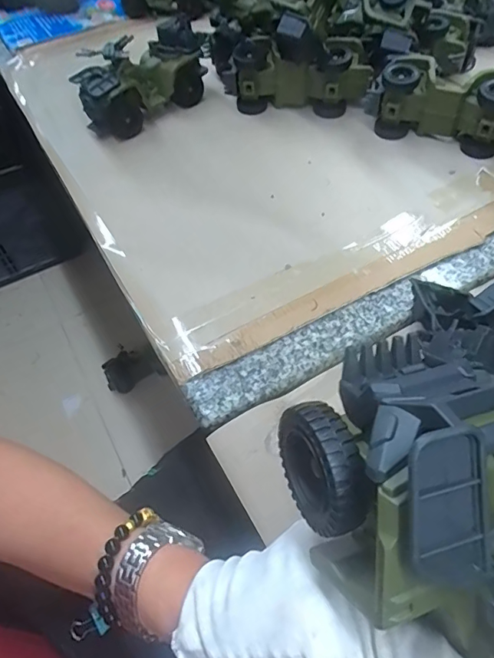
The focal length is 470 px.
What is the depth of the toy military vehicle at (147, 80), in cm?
66.5
